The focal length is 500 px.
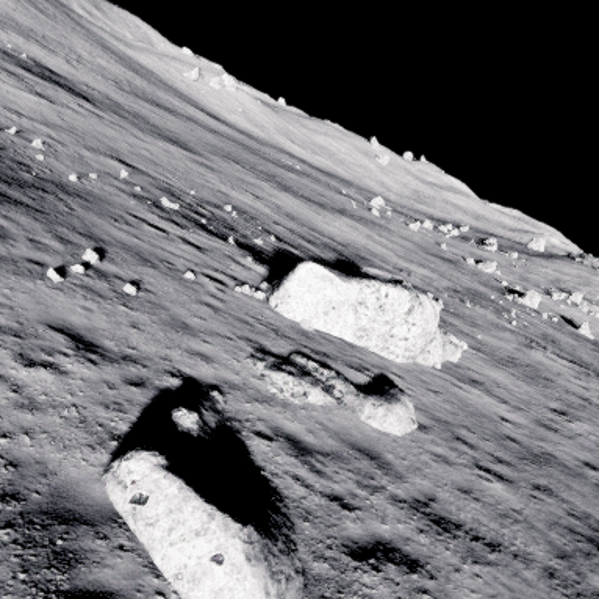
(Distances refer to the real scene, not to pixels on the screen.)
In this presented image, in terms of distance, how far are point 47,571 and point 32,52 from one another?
148 feet

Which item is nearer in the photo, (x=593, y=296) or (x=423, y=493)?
(x=423, y=493)

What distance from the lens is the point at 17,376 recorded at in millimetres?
7286

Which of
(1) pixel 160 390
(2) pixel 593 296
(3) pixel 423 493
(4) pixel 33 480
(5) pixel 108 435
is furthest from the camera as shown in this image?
(2) pixel 593 296

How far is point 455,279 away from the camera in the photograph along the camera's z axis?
41.2 metres

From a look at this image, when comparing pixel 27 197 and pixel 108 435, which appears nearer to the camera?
pixel 108 435

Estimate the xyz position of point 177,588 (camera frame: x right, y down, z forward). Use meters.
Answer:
(-1.30, 3.11, 5.08)

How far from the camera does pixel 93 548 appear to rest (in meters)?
5.18

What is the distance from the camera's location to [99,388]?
781cm

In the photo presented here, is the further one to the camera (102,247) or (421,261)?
(421,261)

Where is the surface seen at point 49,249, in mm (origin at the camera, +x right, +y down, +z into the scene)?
(-5495, -1024, 11571)

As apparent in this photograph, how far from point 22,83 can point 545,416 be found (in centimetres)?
2994

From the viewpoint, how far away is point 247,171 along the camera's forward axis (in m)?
40.1

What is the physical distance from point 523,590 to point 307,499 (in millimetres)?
4023

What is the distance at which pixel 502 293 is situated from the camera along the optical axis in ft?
157

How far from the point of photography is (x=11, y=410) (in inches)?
261

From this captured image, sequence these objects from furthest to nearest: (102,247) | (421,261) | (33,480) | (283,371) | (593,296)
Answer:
(593,296)
(421,261)
(102,247)
(283,371)
(33,480)

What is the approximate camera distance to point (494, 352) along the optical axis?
80.4 ft

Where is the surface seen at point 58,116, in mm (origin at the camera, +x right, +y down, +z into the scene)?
(-11154, -8327, 25198)

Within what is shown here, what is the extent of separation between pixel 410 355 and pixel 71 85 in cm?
3131

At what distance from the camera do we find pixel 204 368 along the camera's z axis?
976cm

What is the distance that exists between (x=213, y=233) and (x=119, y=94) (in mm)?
30227

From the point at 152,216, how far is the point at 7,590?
47.4 feet
